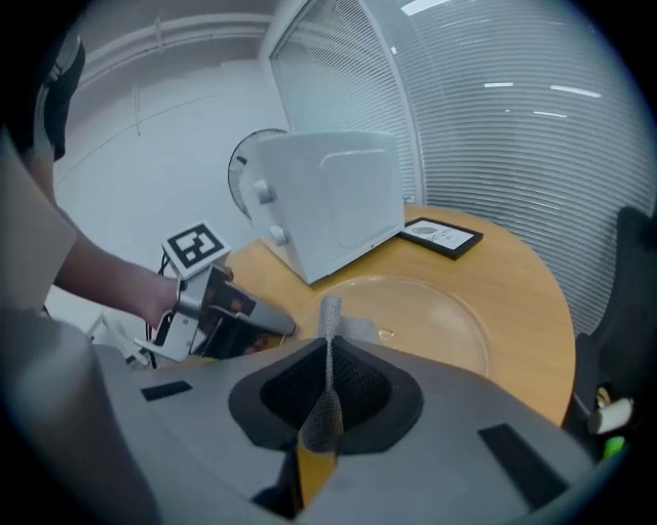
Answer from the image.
Nearer to camera: the surface at (258, 371), or the grey cloth near (330, 320)?
the surface at (258, 371)

The surface at (423, 315) vs the surface at (298, 330): is the first one farther from the camera?
no

Estimate the camera's range to the surface at (319, 163). In inches, please. A rough figure will do.
8 inches

Between the surface at (222, 270) and the surface at (397, 316), which is further from where the shot was taken?
the surface at (397, 316)

What distance is the surface at (428, 136) from the camera at (inches)? A rough figure will do.
20 inches

The surface at (428, 136) from the grey cloth near (330, 320), distance (inches)? A rough figure will do.
33 inches

Determine the distance from the surface at (319, 163) to the surface at (258, 371). In inches, please. A rough figure will do.
10 inches

